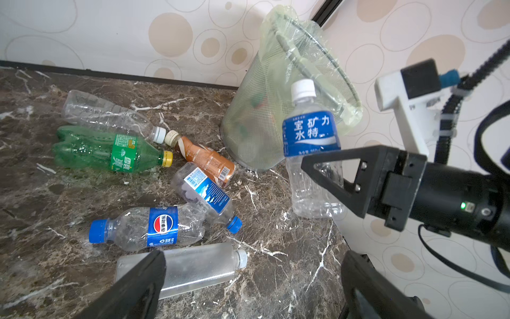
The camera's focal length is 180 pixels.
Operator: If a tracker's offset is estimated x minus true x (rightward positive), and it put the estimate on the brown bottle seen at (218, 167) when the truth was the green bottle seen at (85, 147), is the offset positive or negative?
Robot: positive
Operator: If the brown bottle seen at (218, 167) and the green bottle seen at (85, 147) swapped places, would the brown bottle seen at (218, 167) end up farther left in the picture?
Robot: yes
